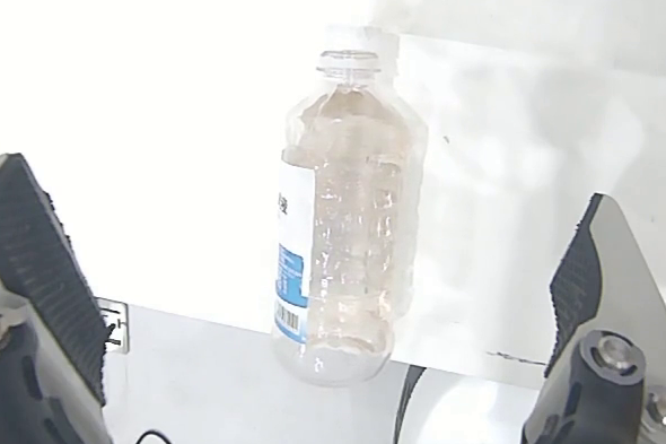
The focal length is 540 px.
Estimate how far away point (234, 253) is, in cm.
33.4
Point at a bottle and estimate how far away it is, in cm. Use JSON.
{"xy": [350, 141], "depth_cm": 22.6}
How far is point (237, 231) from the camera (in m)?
0.330
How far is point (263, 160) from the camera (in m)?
0.317
